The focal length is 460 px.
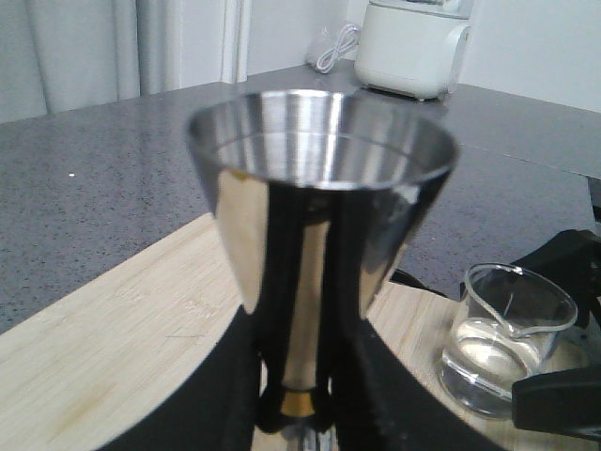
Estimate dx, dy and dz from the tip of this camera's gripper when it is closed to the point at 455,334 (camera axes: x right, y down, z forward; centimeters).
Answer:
(7.9, 3.2, 12.2)

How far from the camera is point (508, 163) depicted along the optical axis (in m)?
0.66

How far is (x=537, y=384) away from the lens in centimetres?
19.0

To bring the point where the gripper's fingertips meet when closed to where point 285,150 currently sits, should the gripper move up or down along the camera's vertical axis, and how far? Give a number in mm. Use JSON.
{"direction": "up", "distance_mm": 46}

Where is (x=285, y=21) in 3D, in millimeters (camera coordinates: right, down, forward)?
(-33, -403, 1011)

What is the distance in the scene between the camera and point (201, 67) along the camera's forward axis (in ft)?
2.69

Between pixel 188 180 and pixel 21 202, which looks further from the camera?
pixel 188 180

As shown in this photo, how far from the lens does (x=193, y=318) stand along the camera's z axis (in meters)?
0.26

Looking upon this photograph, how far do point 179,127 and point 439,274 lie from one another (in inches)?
15.51

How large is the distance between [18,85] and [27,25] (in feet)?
0.22

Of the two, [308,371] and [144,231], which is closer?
[308,371]

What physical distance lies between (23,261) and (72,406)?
5.97 inches

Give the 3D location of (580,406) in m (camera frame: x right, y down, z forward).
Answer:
(0.113, 0.080, 0.188)

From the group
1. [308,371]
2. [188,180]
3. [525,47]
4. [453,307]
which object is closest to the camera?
[308,371]

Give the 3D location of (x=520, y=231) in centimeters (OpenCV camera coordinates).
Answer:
(22.0, 2.5, 46.6)

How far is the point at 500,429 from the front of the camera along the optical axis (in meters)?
0.22

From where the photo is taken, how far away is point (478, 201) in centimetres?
52.1

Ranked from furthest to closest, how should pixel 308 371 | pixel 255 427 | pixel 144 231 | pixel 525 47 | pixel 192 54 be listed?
pixel 525 47
pixel 192 54
pixel 144 231
pixel 308 371
pixel 255 427

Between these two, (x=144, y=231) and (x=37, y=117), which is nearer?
(x=144, y=231)

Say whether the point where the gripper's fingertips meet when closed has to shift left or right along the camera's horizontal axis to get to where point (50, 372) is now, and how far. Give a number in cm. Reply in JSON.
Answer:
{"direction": "left", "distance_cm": 11.7}

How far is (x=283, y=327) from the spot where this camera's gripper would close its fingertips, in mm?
35

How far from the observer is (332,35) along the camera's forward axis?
43.73 inches

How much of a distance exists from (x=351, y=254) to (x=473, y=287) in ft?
0.62

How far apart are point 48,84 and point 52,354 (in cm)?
47.1

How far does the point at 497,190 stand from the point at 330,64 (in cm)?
62.4

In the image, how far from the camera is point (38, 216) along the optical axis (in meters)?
0.37

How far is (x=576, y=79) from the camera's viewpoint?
1096 mm
